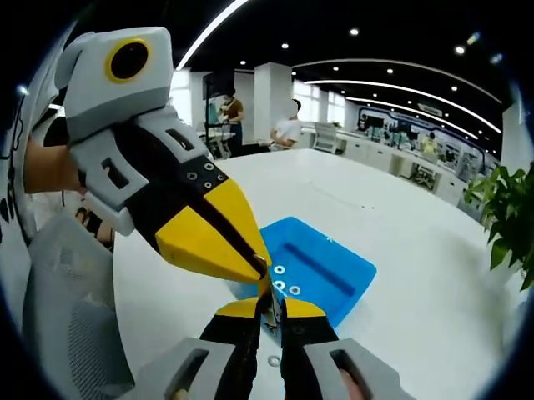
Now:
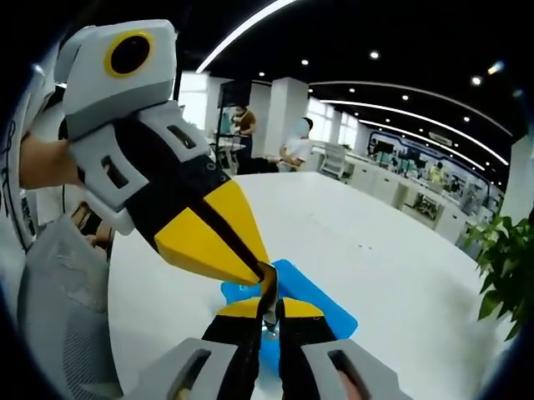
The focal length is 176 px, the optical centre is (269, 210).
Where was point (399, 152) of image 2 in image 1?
[390, 125]
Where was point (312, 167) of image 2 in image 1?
[304, 146]
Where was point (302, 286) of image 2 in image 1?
[314, 241]
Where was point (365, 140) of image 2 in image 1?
[354, 116]
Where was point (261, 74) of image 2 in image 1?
[242, 63]
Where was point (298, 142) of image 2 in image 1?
[287, 123]
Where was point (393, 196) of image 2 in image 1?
[389, 167]
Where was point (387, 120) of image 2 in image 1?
[374, 95]
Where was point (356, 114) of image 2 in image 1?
[343, 92]
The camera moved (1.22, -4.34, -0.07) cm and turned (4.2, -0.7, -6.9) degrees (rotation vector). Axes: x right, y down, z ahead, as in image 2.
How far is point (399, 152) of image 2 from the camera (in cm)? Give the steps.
Match in image 1: (390, 125)
Lens distortion: too large to triangulate
Estimated depth ≈ 384.7 cm
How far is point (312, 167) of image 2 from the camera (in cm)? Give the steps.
Match in image 1: (304, 146)
Lens distortion: small
Without the rotation = (304, 146) rotated by (-4.2, 0.7, 6.9) degrees = (312, 165)
Disparity in y = 165 - 167 = -2 px, too small to triangulate
Estimated depth ≈ 279.0 cm
